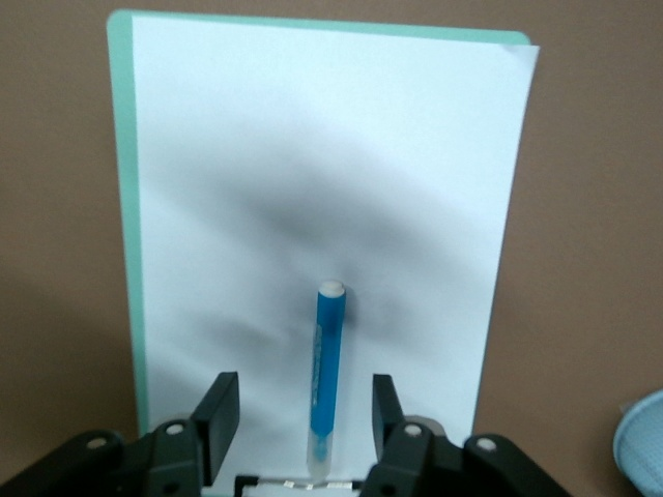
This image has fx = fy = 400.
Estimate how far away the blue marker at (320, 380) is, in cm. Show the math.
Actual size ≈ 1.6 cm
Endpoints: (311, 380), (337, 382)
Size in the image = √((337 − 311)² + (382 − 380)²) = 26 px
Depth = focal length × actual size ÷ size in the image = 400 × 1.6 ÷ 26 = 24.6 cm
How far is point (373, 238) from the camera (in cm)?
23.3
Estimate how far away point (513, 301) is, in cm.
24.4
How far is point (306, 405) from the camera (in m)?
0.26
